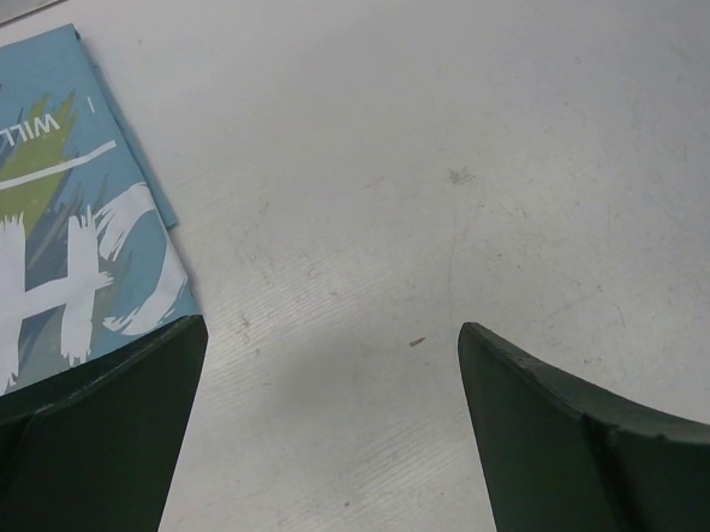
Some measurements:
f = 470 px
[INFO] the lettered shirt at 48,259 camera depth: 31.4 cm
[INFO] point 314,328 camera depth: 34.0 cm
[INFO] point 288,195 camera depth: 35.1 cm
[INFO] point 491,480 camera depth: 11.5 cm
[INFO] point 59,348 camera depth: 30.2 cm
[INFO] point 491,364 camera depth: 11.5 cm
